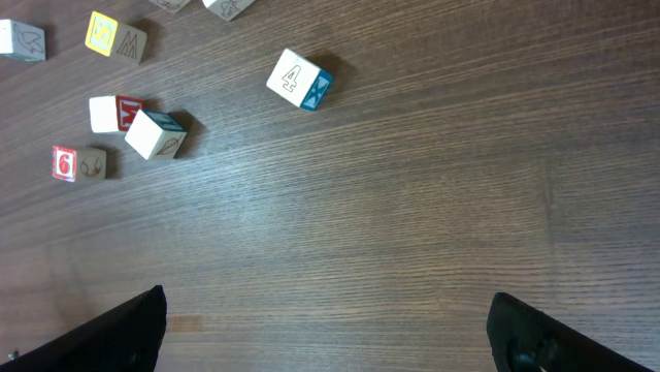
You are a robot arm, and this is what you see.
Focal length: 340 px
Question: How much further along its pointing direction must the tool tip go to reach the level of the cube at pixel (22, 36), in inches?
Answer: about 11 inches

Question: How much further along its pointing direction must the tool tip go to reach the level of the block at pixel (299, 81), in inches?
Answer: about 7 inches

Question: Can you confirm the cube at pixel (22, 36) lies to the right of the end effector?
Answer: no

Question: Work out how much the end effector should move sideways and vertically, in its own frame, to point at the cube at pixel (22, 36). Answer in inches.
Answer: left by 12 inches, up by 3 inches

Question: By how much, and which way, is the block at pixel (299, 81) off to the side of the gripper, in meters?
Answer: left by 0.02 meters

